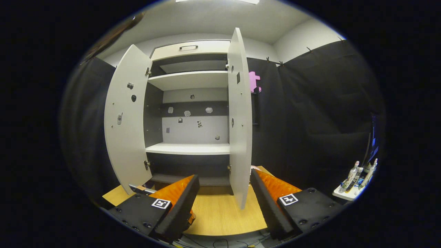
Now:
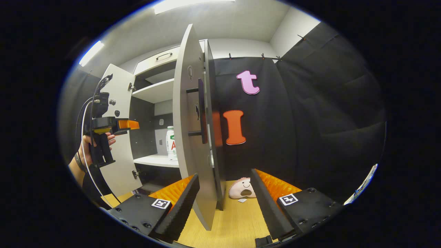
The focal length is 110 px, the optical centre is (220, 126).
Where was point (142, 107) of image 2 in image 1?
[154, 94]
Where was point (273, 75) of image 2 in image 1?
[274, 78]
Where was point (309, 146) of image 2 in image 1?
[297, 142]
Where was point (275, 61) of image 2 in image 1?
[277, 65]
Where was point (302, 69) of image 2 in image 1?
[301, 78]
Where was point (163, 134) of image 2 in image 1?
[171, 122]
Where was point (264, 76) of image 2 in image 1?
[267, 78]
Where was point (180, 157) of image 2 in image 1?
[247, 140]
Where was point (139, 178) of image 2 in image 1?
[149, 169]
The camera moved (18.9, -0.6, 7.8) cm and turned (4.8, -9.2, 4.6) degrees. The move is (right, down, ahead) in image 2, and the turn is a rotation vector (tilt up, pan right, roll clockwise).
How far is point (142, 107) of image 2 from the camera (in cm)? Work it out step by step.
In image 1: (154, 94)
Lens distortion: too large to triangulate
Depth by eye: about 61.9 cm
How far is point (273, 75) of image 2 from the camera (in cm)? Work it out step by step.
In image 1: (274, 78)
Lens distortion: too large to triangulate
Depth by eye: about 83.8 cm
